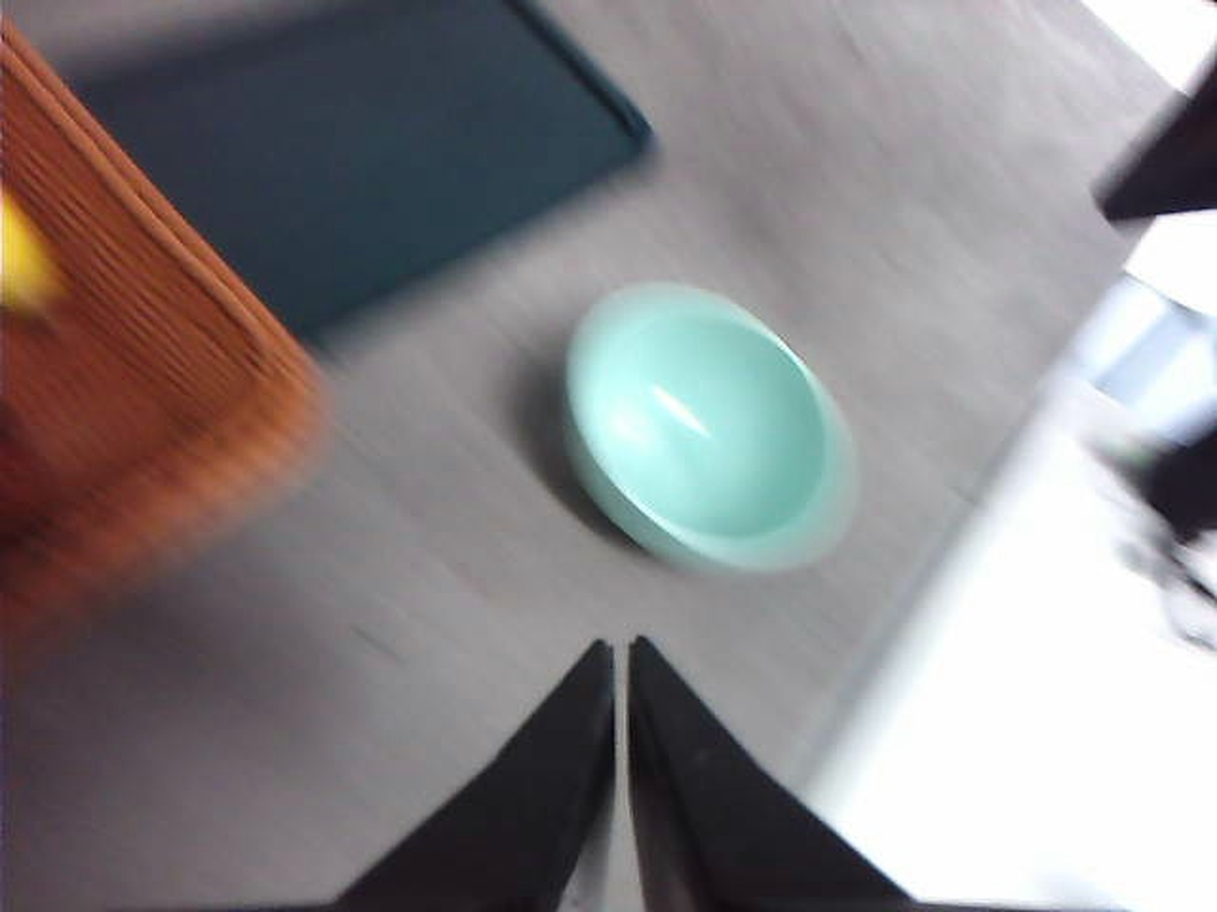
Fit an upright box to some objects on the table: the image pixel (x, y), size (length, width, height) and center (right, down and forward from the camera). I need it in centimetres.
1. mint green bowl: [691, 424]; [16.3, 14.6, 5.0]; [4.4, -1.8, 39.4] cm

